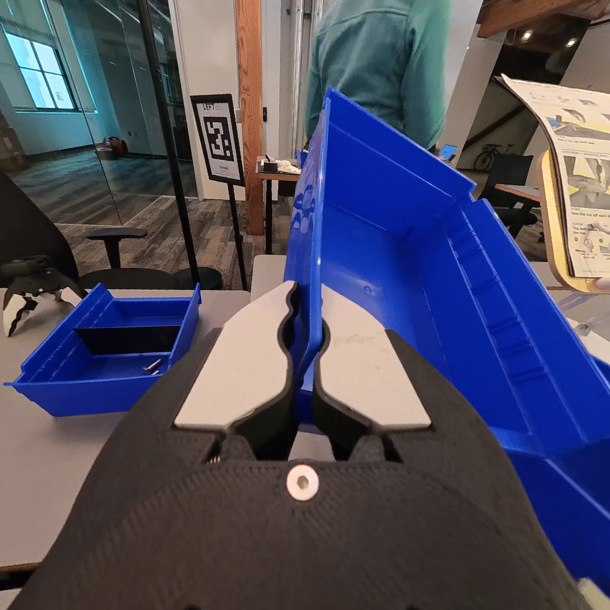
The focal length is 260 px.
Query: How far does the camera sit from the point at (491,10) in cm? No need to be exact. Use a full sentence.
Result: From the viewpoint of this photo, the point at (491,10) is 495cm away.
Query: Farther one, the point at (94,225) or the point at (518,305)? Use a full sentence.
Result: Of the point at (94,225) and the point at (518,305), the more distant from the viewpoint is the point at (94,225).
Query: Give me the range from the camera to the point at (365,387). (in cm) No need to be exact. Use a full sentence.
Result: Seen from the camera, the point at (365,387) lies at a depth of 7cm.
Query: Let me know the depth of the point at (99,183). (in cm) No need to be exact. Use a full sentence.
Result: Relative to the camera, the point at (99,183) sits at a depth of 404cm.
